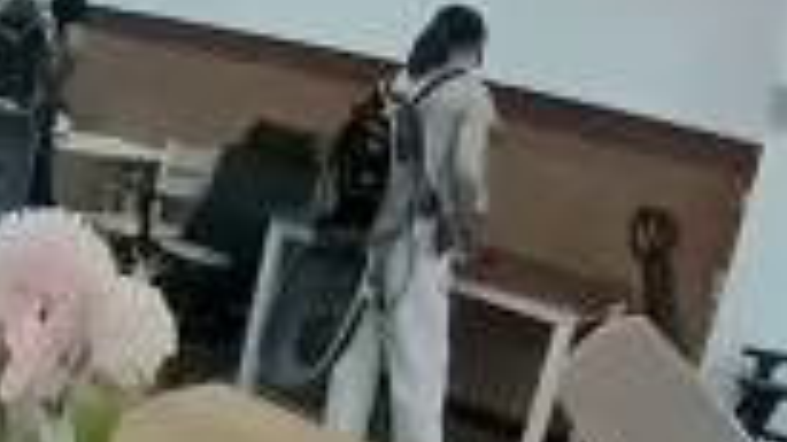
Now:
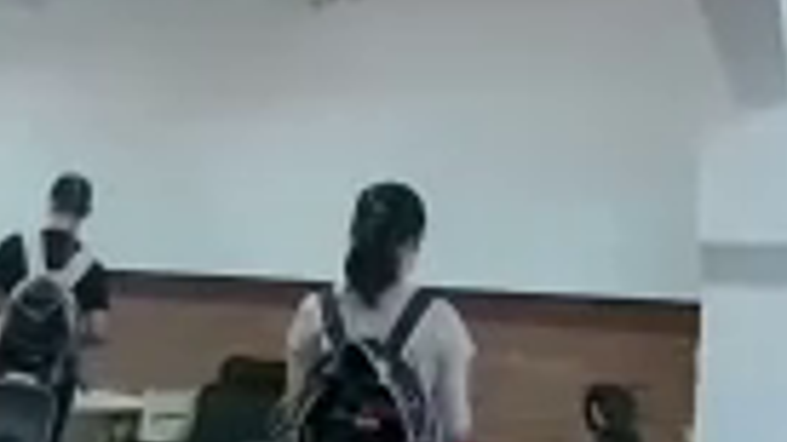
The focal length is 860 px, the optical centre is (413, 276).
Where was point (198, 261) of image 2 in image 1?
[240, 17]
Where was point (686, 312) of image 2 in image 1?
[745, 153]
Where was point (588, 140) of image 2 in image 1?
out of view
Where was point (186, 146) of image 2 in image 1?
out of view
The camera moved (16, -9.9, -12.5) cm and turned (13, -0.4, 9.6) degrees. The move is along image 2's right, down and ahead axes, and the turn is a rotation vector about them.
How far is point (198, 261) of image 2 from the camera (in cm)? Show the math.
In image 1: (240, 17)
Lens distortion: too large to triangulate
Estimated depth ≈ 418.1 cm
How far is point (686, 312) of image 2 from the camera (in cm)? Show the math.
In image 1: (745, 153)
Lens distortion: too large to triangulate
Estimated depth ≈ 324.3 cm
